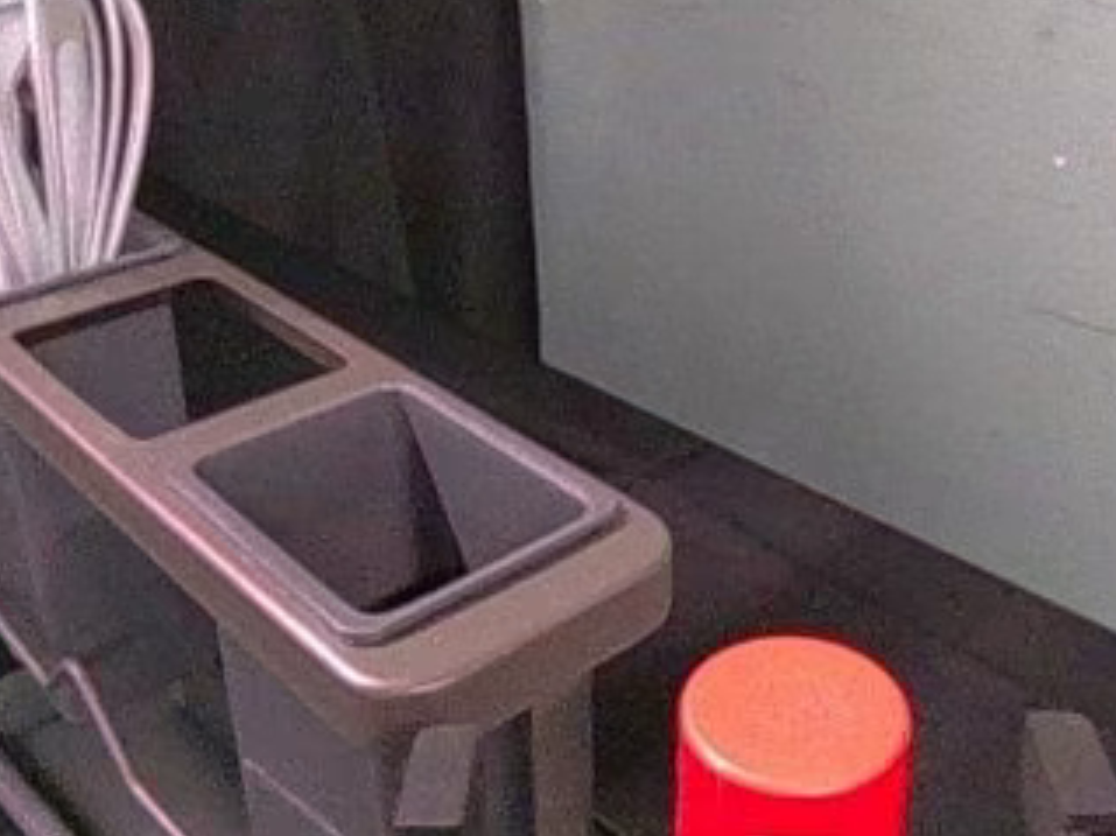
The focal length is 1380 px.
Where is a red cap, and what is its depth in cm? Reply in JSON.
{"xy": [795, 760], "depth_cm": 16.4}
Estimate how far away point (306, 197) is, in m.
1.081
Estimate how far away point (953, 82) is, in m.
0.818
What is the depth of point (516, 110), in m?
1.085
